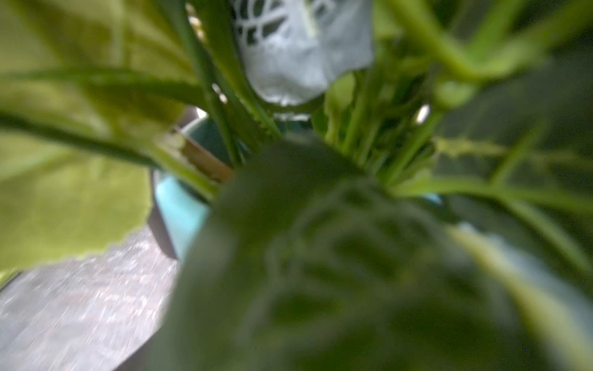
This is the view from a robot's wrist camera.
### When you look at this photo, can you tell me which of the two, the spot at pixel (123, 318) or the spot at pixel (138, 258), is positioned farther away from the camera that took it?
spot at pixel (138, 258)

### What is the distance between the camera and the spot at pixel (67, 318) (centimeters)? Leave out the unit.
22.4

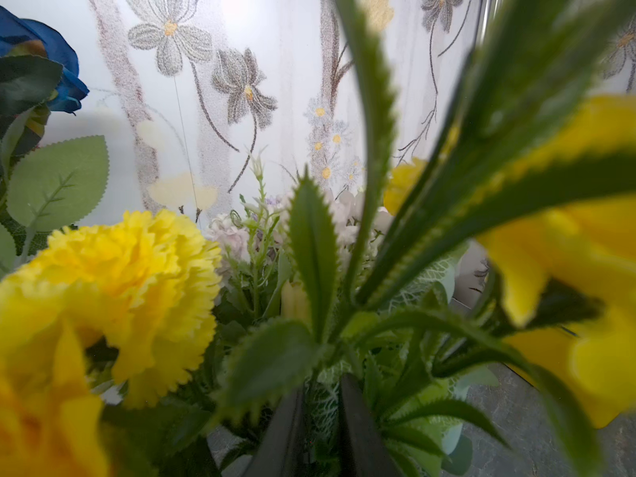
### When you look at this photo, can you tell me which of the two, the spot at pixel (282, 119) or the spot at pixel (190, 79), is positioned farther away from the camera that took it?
spot at pixel (282, 119)

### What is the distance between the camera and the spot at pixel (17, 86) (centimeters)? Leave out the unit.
17.5

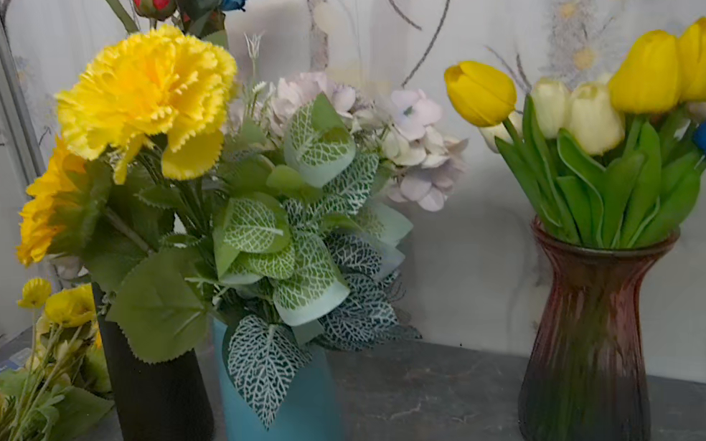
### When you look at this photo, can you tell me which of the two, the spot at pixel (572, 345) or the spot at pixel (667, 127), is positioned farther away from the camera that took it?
spot at pixel (572, 345)

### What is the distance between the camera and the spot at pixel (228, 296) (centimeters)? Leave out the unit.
30.6

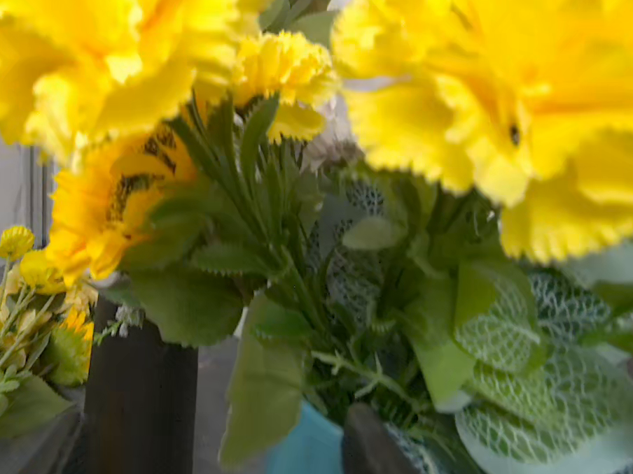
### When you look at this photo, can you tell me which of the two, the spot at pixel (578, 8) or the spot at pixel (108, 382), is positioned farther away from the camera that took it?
spot at pixel (108, 382)

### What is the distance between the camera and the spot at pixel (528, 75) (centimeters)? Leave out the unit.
9.0

